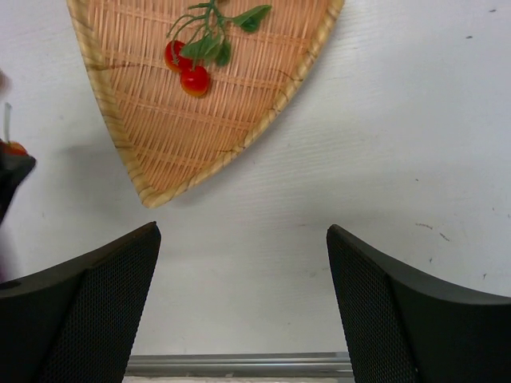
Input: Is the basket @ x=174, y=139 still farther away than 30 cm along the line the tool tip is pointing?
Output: No.
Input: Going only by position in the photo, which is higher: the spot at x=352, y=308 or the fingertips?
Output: In the photo, the fingertips appear higher than the spot at x=352, y=308.
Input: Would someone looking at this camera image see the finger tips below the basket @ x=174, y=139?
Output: Yes.
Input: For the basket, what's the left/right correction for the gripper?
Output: Approximately 6.8 cm to the left.
